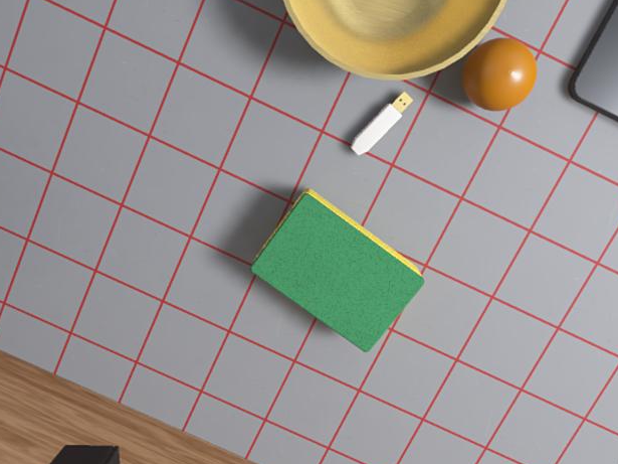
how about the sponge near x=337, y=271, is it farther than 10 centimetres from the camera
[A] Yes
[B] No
A
